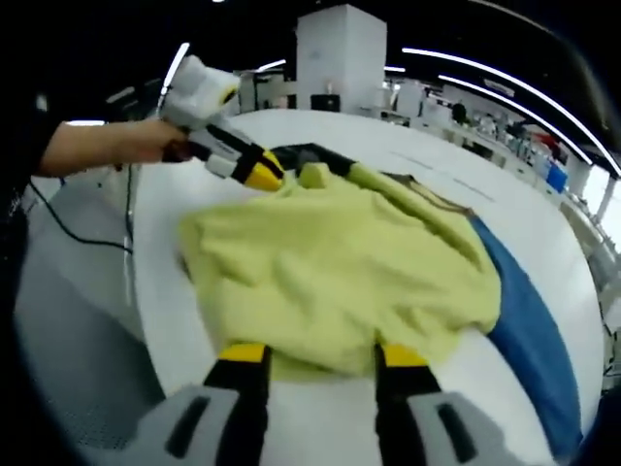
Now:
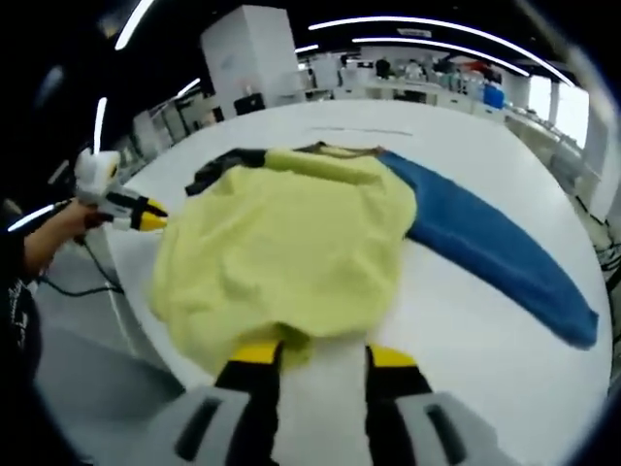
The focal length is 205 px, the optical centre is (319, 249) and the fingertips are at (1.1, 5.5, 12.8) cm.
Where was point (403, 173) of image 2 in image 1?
[491, 250]
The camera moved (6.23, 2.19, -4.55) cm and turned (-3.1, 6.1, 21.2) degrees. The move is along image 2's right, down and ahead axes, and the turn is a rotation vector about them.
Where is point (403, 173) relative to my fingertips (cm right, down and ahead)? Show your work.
Same point in image 1: (491, 250)
Lens distortion: too large to triangulate
Depth ≈ 25.4 cm
Right of the camera ≈ 11.7 cm
Down from the camera ≈ -10.7 cm
Offset = (right, down, depth) - fingertips = (11.7, -10.7, 25.4) - (1.1, 5.5, 12.8) = (10.6, -16.2, 12.6) cm
Between the fingers? no
